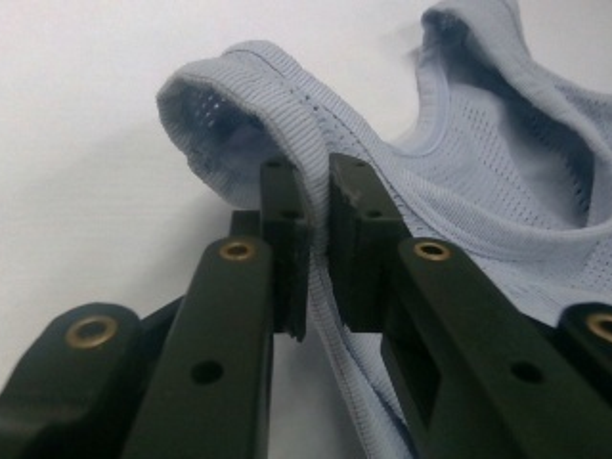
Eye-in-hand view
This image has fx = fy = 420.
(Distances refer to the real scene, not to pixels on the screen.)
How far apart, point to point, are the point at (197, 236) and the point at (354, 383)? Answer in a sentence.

The point at (197, 236) and the point at (354, 383) are 7.2 cm apart.

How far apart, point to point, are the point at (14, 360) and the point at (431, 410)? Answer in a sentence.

The point at (14, 360) and the point at (431, 410) are 11.1 cm apart.

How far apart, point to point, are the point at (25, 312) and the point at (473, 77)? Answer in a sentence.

The point at (25, 312) and the point at (473, 77) are 22.8 cm apart.

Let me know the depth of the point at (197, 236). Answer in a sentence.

The point at (197, 236) appears at a camera distance of 14.6 cm.

